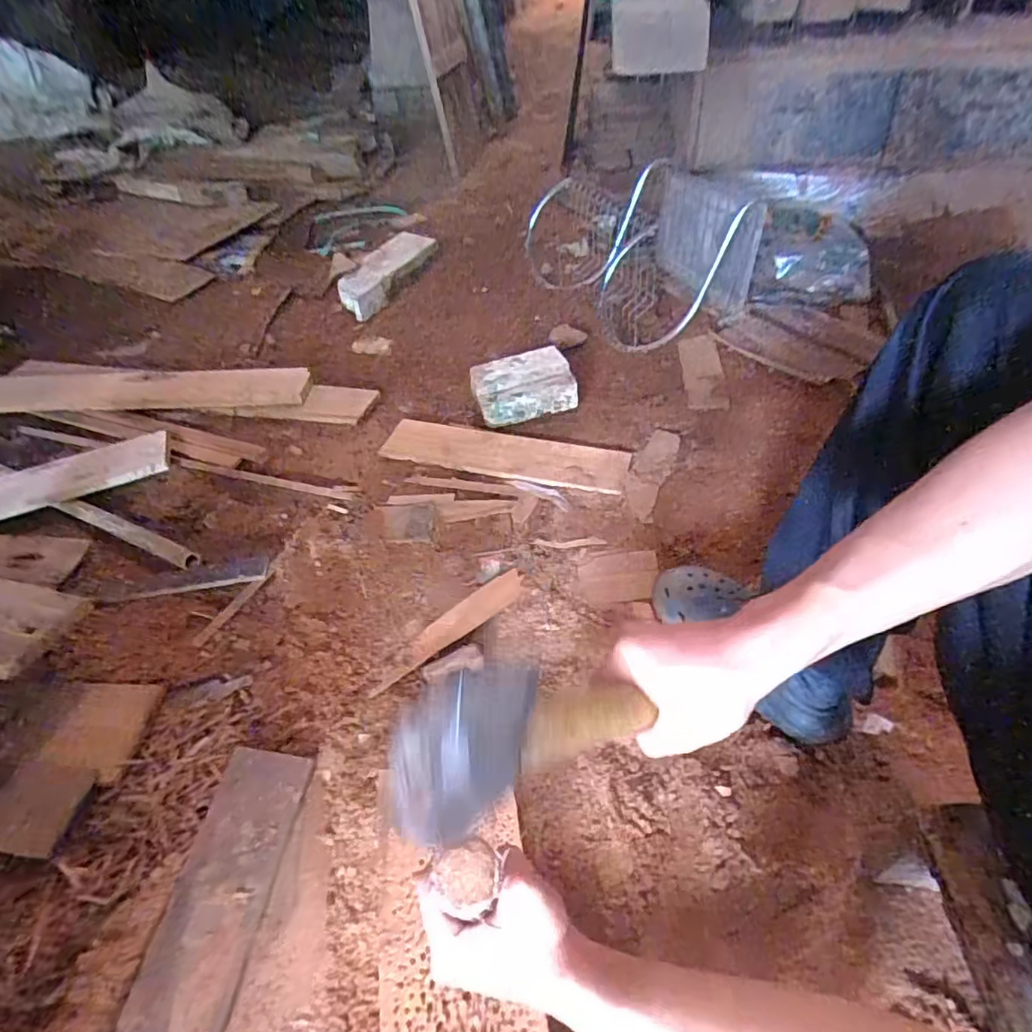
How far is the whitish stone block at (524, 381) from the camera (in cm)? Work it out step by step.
Endpoints: (475, 402), (574, 375)
True size ≈ 17.9 cm
Apparent size = √((574 − 475)² + (402 − 375)²) = 103 px
Focal length ≈ 590 px
Distance = focal length × true size / apparent size = 590 × 17.9 / 103 = 102.5 cm
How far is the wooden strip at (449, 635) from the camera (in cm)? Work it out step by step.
Endpoints: (369, 692), (522, 585)
True size ≈ 23.9 cm
Apparent size = √((522 − 369)² + (692 − 585)²) = 187 px
Distance = focal length × true size / apparent size = 590 × 23.9 / 187 = 75.4 cm
